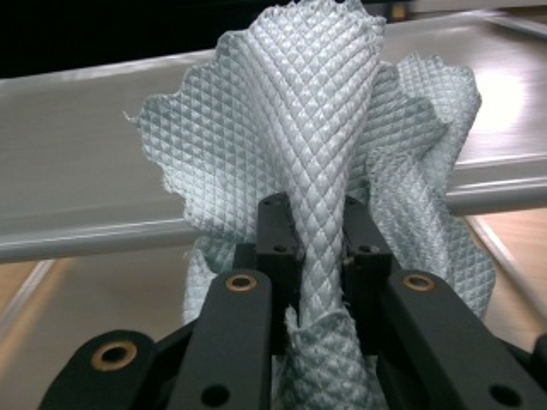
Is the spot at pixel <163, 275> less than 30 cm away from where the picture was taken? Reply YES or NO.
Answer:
NO
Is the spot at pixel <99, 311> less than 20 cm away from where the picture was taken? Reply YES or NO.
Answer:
NO
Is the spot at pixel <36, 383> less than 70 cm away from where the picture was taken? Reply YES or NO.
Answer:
YES
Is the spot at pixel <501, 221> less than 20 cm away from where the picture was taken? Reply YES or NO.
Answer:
NO
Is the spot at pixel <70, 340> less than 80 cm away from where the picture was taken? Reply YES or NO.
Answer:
YES
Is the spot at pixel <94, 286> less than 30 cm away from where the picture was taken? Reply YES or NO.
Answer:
NO
